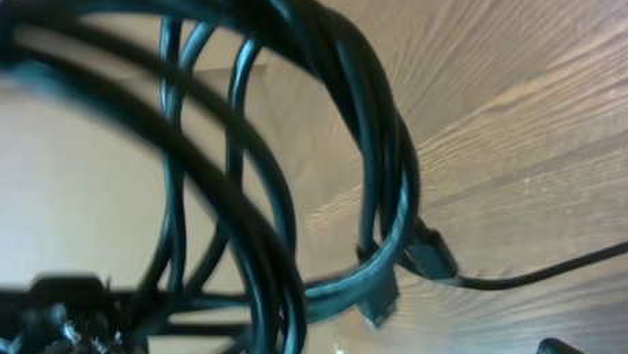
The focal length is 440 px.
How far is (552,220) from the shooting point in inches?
15.21

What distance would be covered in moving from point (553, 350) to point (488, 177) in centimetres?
39.0

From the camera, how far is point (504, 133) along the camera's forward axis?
1.376ft

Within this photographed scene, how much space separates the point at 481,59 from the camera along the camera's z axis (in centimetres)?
43.1

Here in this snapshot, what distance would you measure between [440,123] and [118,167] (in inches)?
30.45

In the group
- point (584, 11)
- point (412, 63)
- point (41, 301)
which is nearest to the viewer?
point (41, 301)

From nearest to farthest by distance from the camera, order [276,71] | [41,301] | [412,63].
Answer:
[41,301]
[412,63]
[276,71]

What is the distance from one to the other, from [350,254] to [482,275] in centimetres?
36.3

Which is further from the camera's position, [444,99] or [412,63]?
[412,63]

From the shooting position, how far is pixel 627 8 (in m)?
0.298

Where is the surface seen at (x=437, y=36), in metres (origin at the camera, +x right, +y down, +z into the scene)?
(0.135, -0.153, 0.485)

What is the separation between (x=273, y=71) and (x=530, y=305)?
77.1 centimetres

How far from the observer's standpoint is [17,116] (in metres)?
0.992

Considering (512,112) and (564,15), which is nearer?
(564,15)

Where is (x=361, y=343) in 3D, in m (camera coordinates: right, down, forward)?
(0.094, 0.331, 0.864)

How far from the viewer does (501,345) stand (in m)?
0.479

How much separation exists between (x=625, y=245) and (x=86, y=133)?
102.9 centimetres

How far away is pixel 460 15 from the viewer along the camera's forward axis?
44.6 cm

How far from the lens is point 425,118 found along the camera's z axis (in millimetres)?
534

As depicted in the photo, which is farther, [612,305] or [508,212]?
[508,212]

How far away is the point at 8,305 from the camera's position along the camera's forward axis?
0.377ft

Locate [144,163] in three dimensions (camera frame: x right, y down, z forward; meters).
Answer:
(-0.388, -0.030, 1.024)

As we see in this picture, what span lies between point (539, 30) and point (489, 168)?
0.459 feet
